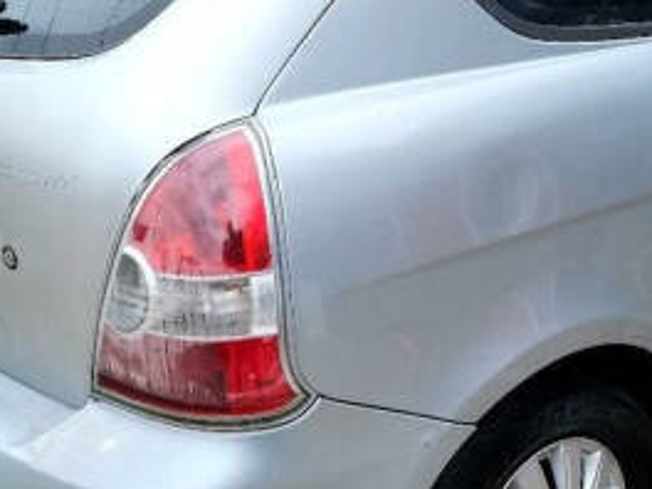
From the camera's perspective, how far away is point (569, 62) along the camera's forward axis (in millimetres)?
1782

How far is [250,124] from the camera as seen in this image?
59.8 inches

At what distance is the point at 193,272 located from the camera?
1.51 meters

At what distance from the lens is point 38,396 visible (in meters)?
1.74

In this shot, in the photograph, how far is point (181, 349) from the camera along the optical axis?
1533 millimetres

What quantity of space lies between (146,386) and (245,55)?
0.46 metres

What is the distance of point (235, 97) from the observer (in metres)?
1.54

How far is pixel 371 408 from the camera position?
1.57 m

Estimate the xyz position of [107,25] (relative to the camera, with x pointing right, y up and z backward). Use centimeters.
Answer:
(-32, 32, -173)

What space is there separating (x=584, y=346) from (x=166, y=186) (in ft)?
2.35

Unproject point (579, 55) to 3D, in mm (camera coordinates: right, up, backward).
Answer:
(404, 301, -1801)

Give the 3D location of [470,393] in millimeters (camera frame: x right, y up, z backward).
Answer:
(210, -216, -1655)

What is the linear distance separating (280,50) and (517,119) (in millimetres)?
372

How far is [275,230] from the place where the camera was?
4.88ft

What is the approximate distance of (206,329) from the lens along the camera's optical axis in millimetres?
1517

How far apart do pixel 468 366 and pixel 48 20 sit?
0.84 metres
